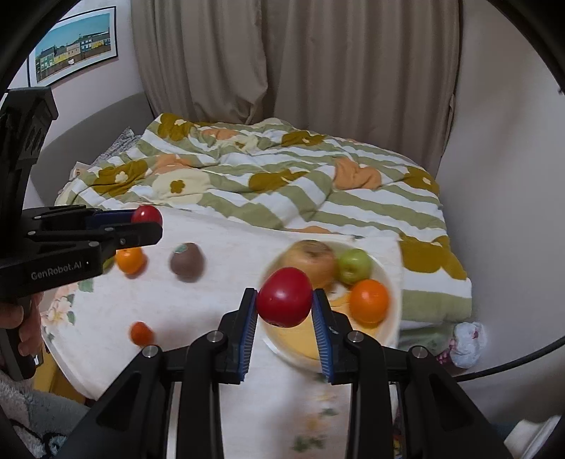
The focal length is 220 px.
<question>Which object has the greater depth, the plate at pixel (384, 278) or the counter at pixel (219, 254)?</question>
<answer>the counter</answer>
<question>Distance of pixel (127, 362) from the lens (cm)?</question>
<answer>22.2 cm</answer>
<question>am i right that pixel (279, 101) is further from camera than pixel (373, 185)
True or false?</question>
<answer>true</answer>
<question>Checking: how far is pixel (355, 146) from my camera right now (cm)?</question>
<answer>105.7 cm</answer>
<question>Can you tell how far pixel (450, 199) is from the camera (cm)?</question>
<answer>84.7 cm</answer>
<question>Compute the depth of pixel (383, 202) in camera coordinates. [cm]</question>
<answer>74.3 cm</answer>
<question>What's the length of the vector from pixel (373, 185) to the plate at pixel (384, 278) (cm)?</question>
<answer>62.2 cm</answer>
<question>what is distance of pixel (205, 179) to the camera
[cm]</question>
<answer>79.4 cm</answer>
